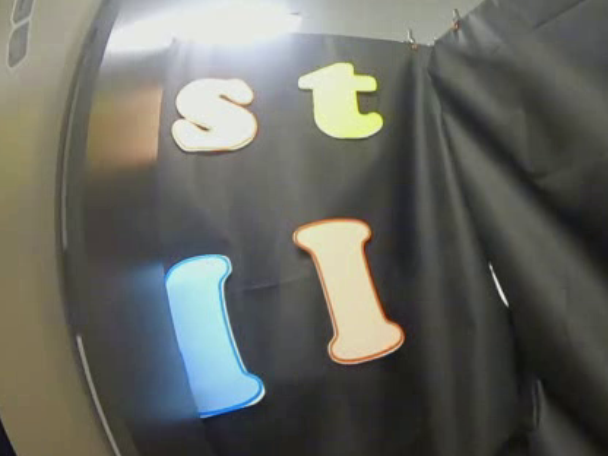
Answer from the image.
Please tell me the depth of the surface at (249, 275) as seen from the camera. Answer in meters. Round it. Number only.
0.82
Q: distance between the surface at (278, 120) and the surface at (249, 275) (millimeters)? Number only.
389
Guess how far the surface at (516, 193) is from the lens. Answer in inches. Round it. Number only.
33
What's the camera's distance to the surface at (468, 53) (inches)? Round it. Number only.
40
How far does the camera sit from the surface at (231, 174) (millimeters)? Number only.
909
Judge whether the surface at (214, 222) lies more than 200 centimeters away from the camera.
no
